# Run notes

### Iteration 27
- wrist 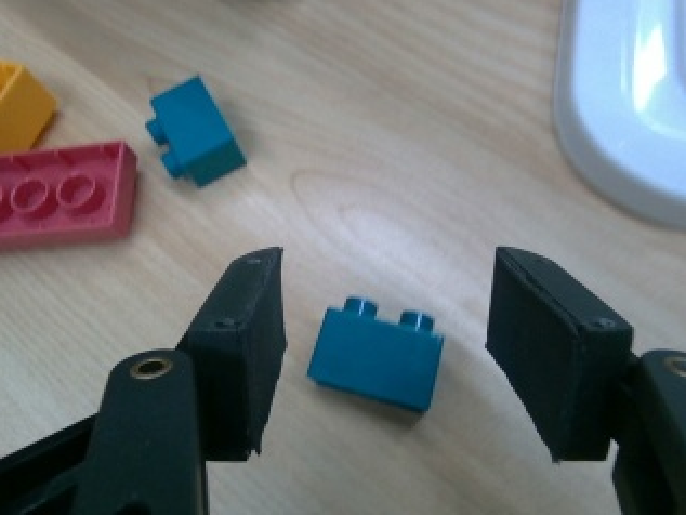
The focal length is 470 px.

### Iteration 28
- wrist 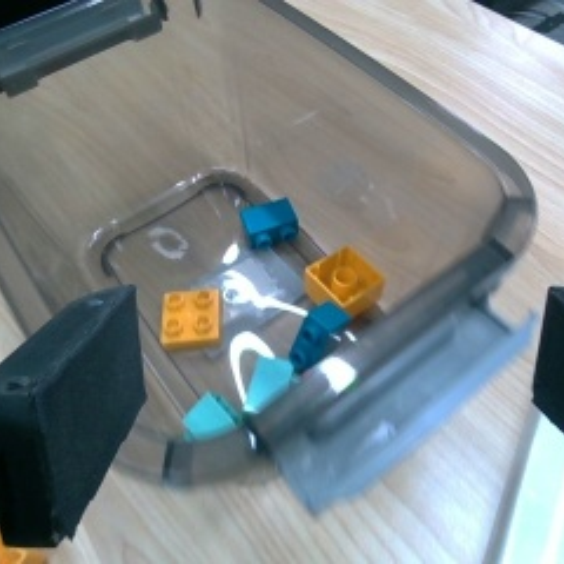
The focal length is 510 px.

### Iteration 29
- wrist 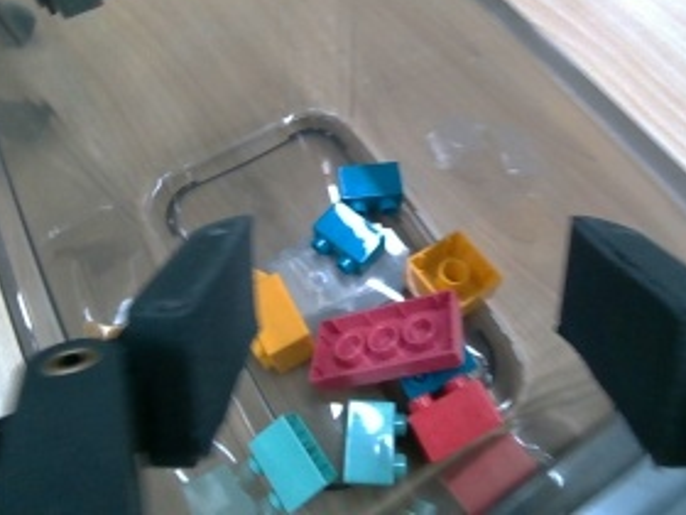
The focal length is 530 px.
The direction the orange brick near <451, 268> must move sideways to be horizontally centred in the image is left.
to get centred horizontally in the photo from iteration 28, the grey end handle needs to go left.
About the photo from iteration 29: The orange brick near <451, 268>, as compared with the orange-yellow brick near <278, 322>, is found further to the right in the image.
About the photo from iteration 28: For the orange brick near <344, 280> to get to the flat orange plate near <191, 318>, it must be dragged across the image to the left.
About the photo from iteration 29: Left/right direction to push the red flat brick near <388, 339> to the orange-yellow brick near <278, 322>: left.
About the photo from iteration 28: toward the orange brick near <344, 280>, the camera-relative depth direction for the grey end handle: farther
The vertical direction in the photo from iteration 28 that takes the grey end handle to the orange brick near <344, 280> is up.
